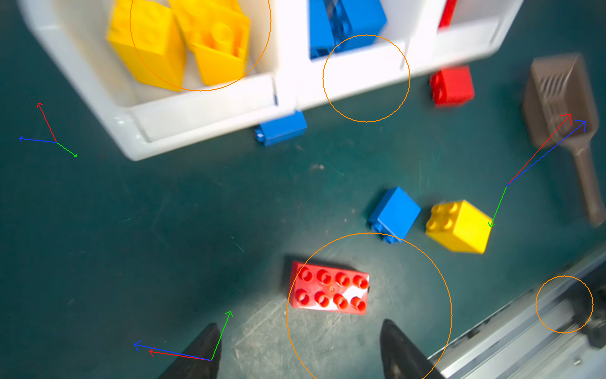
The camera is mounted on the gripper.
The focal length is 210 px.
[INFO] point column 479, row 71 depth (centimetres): 25.3
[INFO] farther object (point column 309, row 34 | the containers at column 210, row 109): point column 309, row 34
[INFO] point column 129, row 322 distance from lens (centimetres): 15.0
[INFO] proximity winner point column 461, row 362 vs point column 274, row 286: point column 274, row 286
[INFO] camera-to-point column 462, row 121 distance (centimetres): 24.0
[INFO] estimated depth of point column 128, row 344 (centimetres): 14.9
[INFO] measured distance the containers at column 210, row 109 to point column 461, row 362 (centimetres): 30.8
